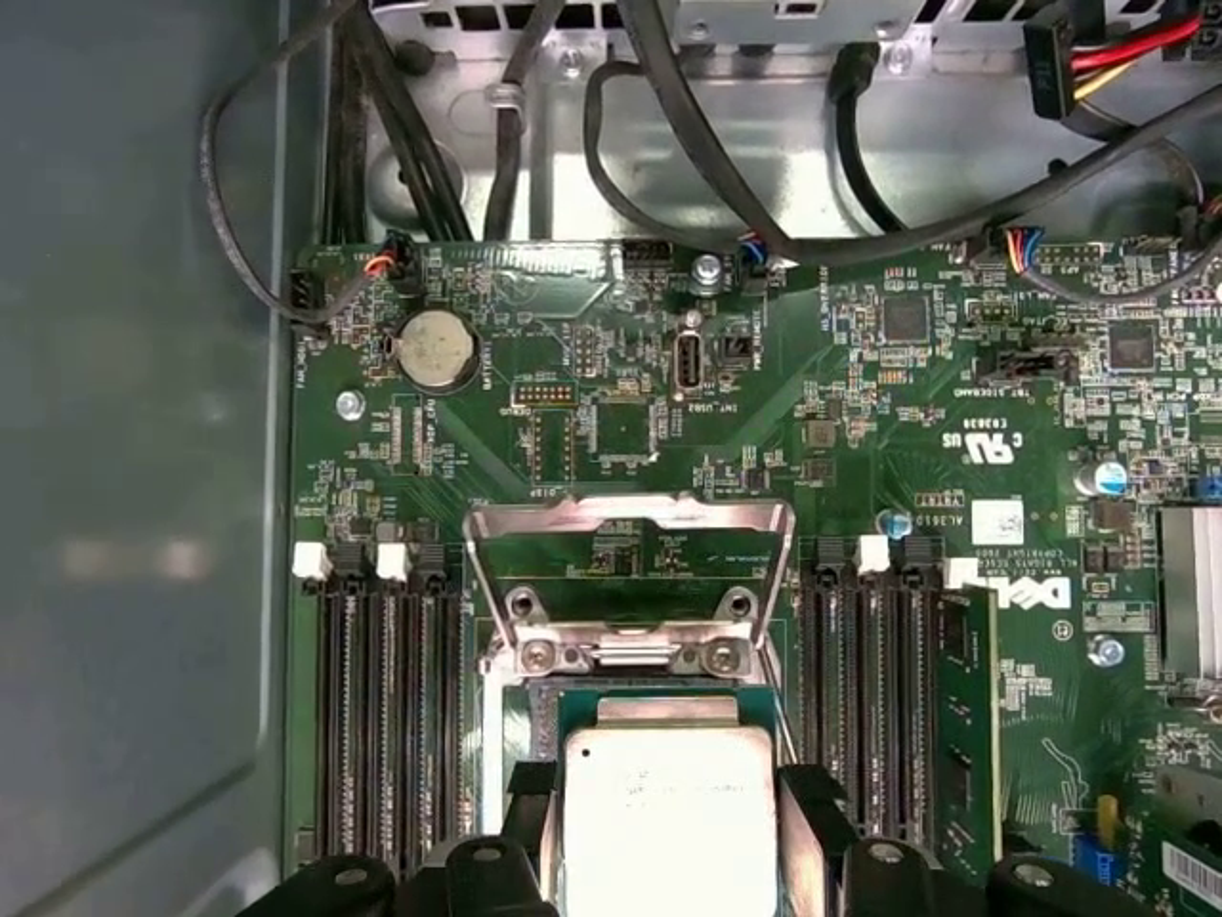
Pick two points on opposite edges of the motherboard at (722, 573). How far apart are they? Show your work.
True span ~ 22.0 cm
Endpoints: (293, 567), (1209, 581)
Apparent span = sqrt((1209 - 293)**2 + (581 - 567)**2) = 916 px
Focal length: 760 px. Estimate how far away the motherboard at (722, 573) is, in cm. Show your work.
Depth = focal length * true span / apparent span = 760 * 22.0 / 916 = 18.3 cm
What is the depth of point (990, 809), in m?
0.159
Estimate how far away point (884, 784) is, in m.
0.188
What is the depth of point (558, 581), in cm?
19.6
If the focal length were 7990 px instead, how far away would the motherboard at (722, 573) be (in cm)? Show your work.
Depth = focal length * true span / apparent span = 7990 * 22.0 / 916 = 191.9 cm
